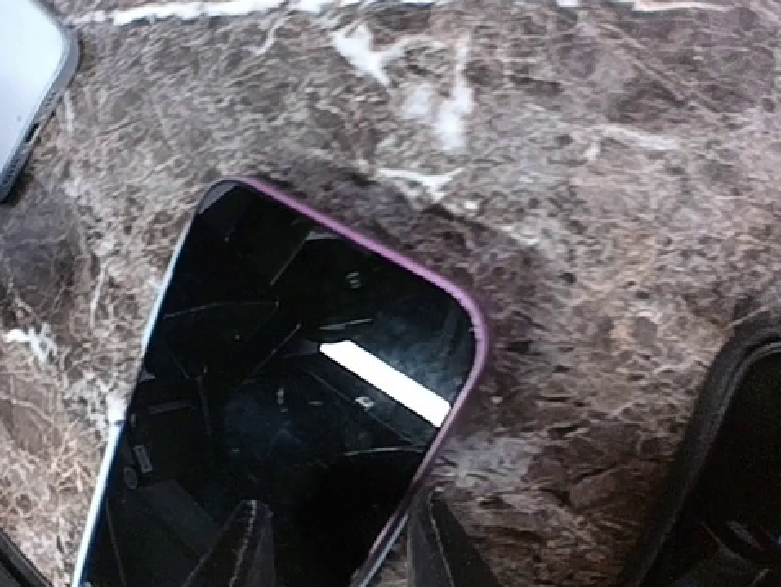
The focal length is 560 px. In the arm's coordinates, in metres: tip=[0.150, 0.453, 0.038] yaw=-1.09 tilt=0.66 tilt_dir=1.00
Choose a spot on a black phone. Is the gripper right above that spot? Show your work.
Black phone: pixel (758, 542)
Where the gripper would land: (360, 507)
Error right in the image ≈ 0.082 m
Error up in the image ≈ -0.010 m
Image right, in the arm's axes = (cos(yaw), sin(yaw)) = (cos(-1.09), sin(-1.09)) = (0.462, -0.887)
Image up, in the arm's axes = (-sin(yaw), cos(yaw)) = (0.887, 0.462)
Move = error right × image right + error up × image up = 0.082 × (0.462, -0.887) + (-0.010) × (0.887, 0.462) = (0.029, -0.077) m
Goal = tip + move = (0.150, 0.453) + (0.029, -0.077) = (0.179, 0.376) m
Distance to move = √(0.029² + (-0.077)²) = 0.082 m
Lined up (within 0.02 m)? 0.082 ≥ 0.02, so no
